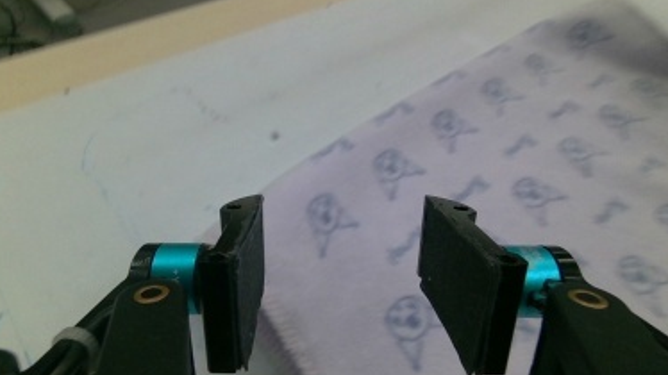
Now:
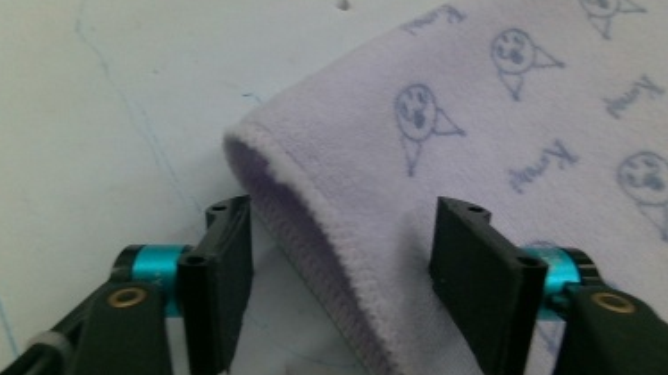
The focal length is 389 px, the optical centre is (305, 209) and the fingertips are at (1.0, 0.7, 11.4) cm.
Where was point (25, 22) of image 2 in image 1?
[44, 163]
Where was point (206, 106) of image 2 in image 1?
[180, 217]
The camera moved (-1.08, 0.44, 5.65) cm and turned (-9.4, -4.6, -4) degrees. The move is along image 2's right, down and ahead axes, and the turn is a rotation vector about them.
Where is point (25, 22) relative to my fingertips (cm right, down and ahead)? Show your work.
In image 1: (44, 163)
Lens distortion: small
With the camera's turn undone = (44, 163) rotated by (9.4, 4.6, 4) degrees = (85, 83)
Disparity in y = 83 - 22 = 61 px
Pixels from centre = 83 - 209 = -126 px
Depth = (focal length * move down - pixels from centre * move ahead) / disparity = (389 * 0.44 - (-126) * 5.65) / 61 = (171.16 - (-711.9)) / 61 = 883.06 / 61 = 14.5 cm
Right of the camera ≈ -10.6 cm
Down from the camera ≈ -7.1 cm
From the fingertips = (right, down, depth) - fingertips = (-10.6, -7.1, 14.5) - (1.0, 0.7, 11.4) = (-11.6, -7.8, 3.1) cm
Would closing now pinch that exact spot? no
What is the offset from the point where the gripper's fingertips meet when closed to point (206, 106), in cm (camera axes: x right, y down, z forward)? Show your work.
In image 1: (180, 217)
Lens distortion: small
With the camera's turn undone = (180, 217) rotated by (9.4, 4.6, 4) degrees = (214, 146)
Disparity in y = 146 - 106 = 40 px
Pixels from centre = 146 - 209 = -63 px
Depth = (focal length * move down - pixels from centre * move ahead) / disparity = (389 * 0.44 - (-63) * 5.65) / 40 = (171.16 - (-355.95)) / 40 = 527.11 / 40 = 13.2 cm
Right of the camera = (x - centre x) * depth / focal length = (206 - 305) * 13.2 / 389 = -3.4 cm
Down from the camera = (y - centre y) * depth / focal length = (106 - 209) * 13.2 / 389 = -3.5 cm
From the fingertips = (right, down, depth) - fingertips = (-3.4, -3.5, 13.2) - (1.0, 0.7, 11.4) = (-4.4, -4.2, 1.8) cm
Would closing now pinch that exact spot? no
